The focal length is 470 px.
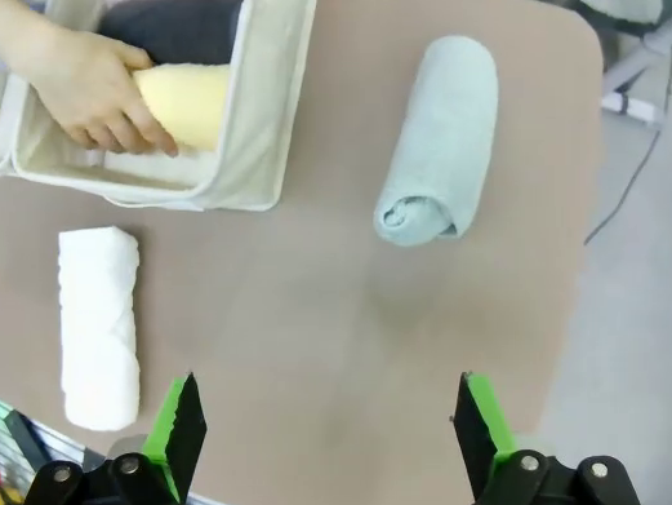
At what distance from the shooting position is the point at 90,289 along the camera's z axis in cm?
41.5

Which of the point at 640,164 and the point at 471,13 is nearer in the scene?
the point at 471,13

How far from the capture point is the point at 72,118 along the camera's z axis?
1.172 feet

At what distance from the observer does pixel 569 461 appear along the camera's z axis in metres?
1.30

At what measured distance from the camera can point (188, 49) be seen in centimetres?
39.4

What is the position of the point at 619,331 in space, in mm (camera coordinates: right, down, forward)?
(886, 242, 1265)

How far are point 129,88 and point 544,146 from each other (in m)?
0.38

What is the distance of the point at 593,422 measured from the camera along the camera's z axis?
1.29 metres

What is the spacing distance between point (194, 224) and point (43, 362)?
29.1 cm

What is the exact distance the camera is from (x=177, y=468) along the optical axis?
10.6cm

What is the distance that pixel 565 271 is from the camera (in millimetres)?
405

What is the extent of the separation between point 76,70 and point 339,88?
0.24 meters

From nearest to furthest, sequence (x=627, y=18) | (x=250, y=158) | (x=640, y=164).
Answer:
(x=250, y=158)
(x=627, y=18)
(x=640, y=164)

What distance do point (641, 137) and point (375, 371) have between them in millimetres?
1299

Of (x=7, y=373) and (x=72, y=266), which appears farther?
(x=7, y=373)

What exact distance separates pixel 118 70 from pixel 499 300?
1.319ft

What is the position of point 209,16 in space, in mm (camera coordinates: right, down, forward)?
(-114, -215, 378)

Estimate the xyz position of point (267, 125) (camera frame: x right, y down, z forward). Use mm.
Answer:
(-55, -102, 366)

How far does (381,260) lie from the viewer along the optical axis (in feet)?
1.43

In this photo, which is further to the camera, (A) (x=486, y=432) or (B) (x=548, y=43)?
(B) (x=548, y=43)

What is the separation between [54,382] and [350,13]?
1.832 feet

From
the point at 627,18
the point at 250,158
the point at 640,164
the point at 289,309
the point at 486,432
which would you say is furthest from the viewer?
the point at 640,164

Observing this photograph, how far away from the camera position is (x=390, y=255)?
17.08 inches
